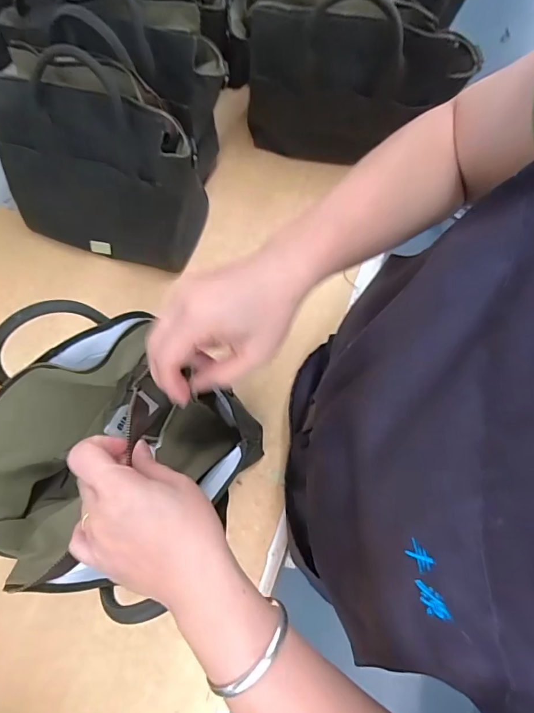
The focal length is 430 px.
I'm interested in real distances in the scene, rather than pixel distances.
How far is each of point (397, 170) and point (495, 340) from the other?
166 mm

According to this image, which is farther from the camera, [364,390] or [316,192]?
[316,192]

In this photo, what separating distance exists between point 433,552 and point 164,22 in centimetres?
57.3

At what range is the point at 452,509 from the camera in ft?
0.672

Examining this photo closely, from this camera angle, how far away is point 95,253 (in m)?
0.593

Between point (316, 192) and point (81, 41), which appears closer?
point (81, 41)

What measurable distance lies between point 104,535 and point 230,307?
0.160 metres

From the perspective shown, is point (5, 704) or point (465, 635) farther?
point (5, 704)

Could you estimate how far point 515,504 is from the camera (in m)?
0.175

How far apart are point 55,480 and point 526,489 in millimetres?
455

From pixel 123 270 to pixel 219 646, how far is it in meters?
0.493

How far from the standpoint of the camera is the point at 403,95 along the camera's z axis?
520 mm

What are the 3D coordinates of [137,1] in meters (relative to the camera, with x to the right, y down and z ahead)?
(-0.149, -0.400, 0.483)

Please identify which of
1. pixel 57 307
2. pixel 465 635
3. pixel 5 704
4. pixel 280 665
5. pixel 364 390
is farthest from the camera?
pixel 5 704

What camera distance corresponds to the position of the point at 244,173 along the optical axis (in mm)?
659

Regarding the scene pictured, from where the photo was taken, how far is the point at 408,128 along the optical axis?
1.085 ft

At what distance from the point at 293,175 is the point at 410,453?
53.9 cm

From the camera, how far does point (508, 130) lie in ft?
1.003

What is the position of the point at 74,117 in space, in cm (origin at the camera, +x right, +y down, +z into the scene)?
(-22.3, -27.2, 47.8)

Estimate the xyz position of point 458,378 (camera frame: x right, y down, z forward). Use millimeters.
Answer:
(91, 11, 214)

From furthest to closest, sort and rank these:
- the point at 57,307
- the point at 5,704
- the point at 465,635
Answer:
1. the point at 5,704
2. the point at 57,307
3. the point at 465,635

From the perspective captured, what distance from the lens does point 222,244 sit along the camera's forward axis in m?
0.613

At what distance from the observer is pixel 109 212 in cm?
55.2
